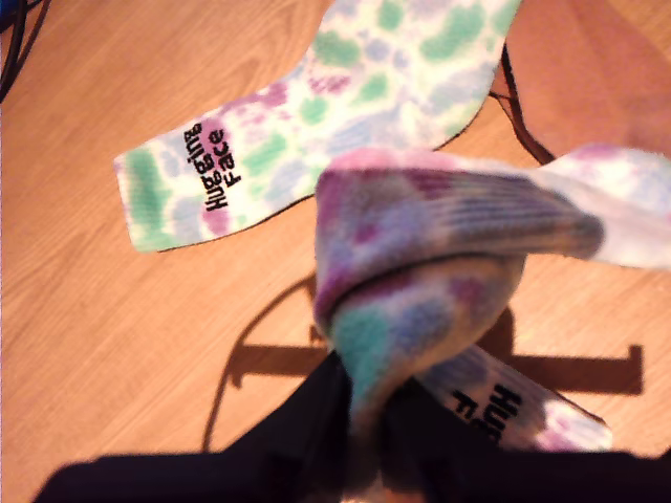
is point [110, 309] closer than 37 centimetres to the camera Yes.
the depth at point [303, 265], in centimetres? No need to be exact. 25 centimetres.
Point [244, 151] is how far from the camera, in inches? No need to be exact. 10 inches.
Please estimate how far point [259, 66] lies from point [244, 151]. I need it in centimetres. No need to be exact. 6 centimetres.
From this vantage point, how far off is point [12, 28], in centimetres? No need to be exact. 34 centimetres.
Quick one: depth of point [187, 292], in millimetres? 265 millimetres.
